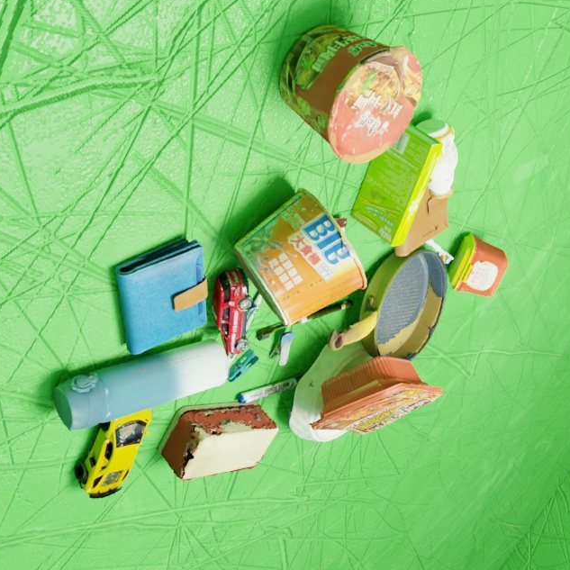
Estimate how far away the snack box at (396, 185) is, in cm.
111.7
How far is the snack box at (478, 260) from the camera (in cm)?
142.0
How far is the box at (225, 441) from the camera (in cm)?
119.4
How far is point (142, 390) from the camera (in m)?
0.97
